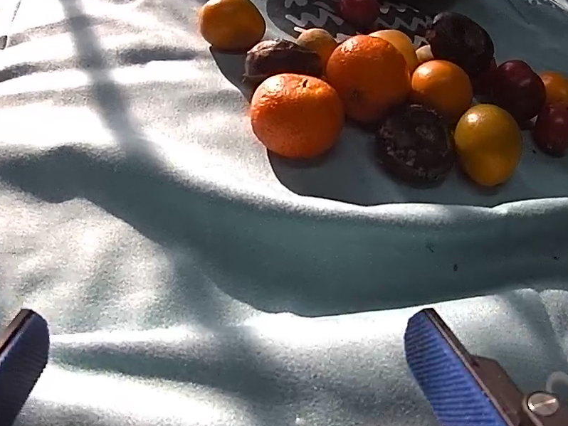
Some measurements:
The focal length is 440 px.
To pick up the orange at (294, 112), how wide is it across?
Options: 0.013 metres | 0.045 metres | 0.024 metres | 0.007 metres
0.045 metres
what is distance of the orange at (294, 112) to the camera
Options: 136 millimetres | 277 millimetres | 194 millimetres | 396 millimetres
194 millimetres
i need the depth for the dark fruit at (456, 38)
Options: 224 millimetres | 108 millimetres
224 millimetres
